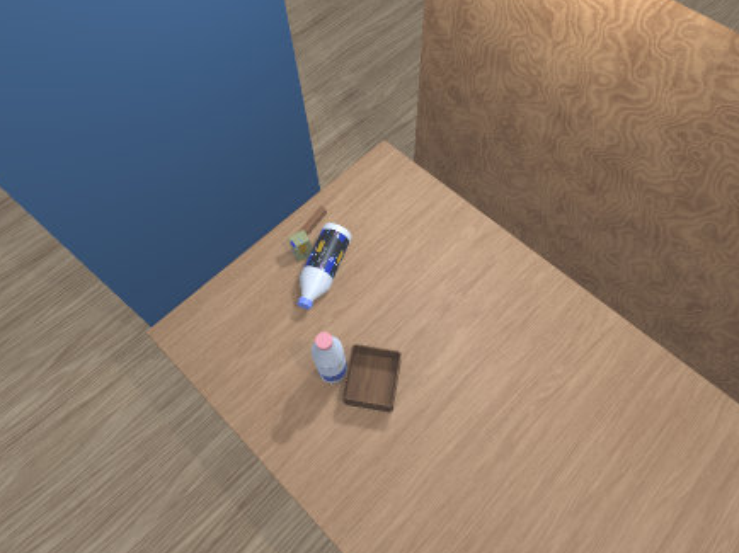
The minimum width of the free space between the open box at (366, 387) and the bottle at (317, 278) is 12.5 centimeters.
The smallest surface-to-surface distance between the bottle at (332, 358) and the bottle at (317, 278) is 10.1 centimeters.
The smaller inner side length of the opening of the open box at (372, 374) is 9.3 centimeters.
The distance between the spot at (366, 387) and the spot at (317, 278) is 24.3 centimeters.
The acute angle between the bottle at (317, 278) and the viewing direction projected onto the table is 24 deg.
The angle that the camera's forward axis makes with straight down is 27 deg.
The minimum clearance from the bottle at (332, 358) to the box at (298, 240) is 23.3 centimeters.
